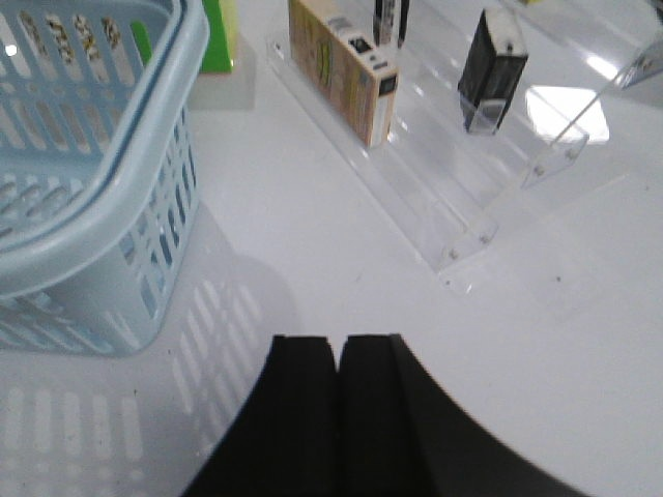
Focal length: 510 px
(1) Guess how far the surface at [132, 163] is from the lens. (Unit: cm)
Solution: around 22.2 centimetres
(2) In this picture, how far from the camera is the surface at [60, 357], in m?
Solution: around 0.365 metres
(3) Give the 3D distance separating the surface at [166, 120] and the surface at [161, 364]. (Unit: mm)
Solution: around 192 millimetres
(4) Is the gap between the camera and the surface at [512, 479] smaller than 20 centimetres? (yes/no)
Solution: yes
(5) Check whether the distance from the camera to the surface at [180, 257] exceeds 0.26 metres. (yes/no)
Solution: yes
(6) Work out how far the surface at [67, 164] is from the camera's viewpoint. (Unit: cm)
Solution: around 44.4 centimetres
